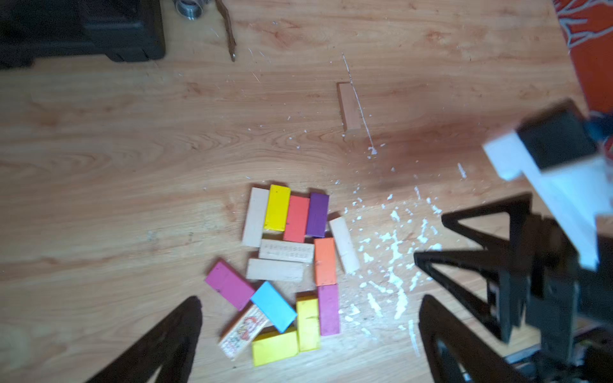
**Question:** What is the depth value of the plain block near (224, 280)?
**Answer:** Approx. 27.9 centimetres.

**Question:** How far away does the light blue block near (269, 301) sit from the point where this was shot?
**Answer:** Approx. 28.5 centimetres.

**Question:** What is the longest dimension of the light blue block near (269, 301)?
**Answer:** Approx. 6.1 centimetres.

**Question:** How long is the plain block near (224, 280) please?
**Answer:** Approx. 6.1 centimetres.

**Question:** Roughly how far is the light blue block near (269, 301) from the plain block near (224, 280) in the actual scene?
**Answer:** Approx. 6.4 centimetres.

